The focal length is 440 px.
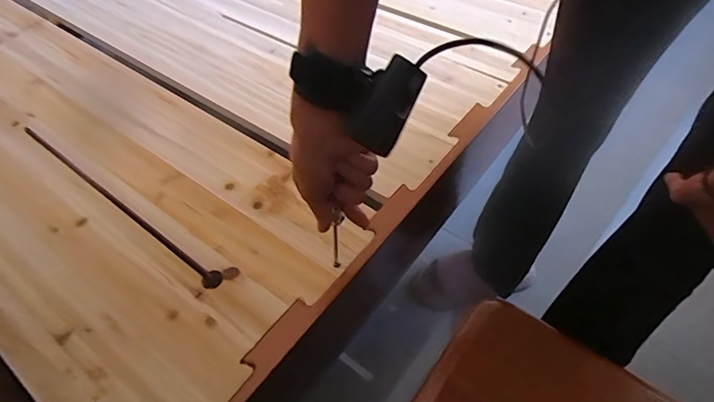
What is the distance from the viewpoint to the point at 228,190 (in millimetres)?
584

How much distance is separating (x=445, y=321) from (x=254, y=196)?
1.558 feet

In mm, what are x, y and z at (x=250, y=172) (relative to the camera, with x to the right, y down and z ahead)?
(-145, -39, 604)

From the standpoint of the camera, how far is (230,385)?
42.6 centimetres

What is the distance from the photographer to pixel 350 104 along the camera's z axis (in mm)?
335

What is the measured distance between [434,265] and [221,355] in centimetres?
54.3

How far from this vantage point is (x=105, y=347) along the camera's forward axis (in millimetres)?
454

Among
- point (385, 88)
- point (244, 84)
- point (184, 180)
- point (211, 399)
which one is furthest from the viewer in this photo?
point (244, 84)

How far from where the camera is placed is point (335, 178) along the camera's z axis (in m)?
0.39

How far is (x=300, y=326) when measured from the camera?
0.46 m

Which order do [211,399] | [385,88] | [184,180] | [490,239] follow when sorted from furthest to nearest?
[490,239], [184,180], [211,399], [385,88]

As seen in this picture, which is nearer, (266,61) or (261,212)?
(261,212)

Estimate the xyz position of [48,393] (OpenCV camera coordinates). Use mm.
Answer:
(-297, 185, 426)

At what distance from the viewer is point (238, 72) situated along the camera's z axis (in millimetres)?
763

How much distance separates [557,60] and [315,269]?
0.39m

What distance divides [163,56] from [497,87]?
1.916ft

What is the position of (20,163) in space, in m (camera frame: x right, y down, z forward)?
(-0.491, -0.055, 0.644)

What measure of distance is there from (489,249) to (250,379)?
56.5 cm

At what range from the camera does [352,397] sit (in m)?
0.80

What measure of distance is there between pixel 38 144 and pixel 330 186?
0.55 meters

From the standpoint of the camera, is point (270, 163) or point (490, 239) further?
point (490, 239)

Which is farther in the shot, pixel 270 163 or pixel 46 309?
pixel 270 163

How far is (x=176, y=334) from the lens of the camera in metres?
0.46
